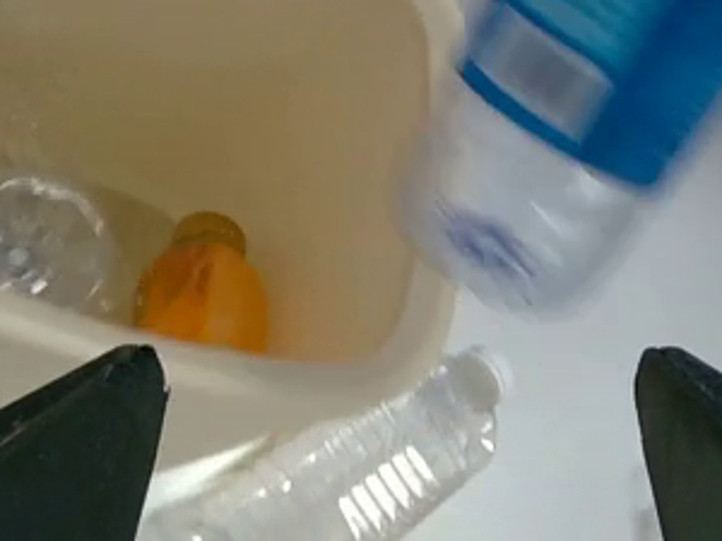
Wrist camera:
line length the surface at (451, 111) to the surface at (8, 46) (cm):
24.2
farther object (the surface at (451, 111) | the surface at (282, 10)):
surface at (282, 10)
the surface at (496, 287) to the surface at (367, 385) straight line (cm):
7.0
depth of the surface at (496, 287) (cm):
25.4
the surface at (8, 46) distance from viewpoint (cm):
41.0
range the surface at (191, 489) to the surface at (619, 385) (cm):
35.2
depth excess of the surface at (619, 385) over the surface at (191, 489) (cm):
18.9
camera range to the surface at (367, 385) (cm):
30.6
